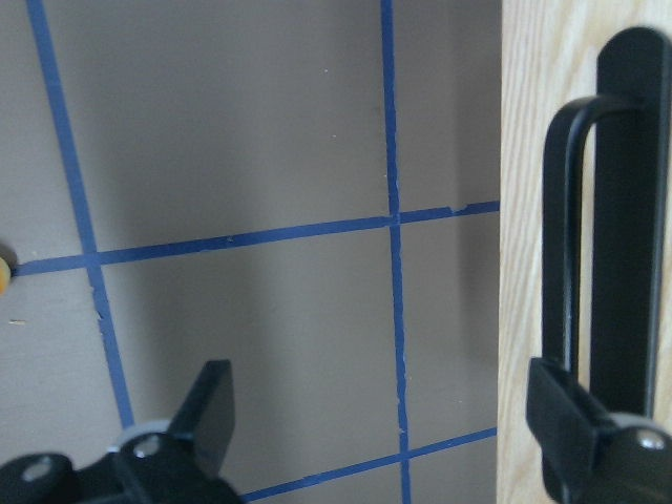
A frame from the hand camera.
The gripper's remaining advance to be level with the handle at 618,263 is 2in.
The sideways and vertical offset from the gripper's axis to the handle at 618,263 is 4in right and 1in up.
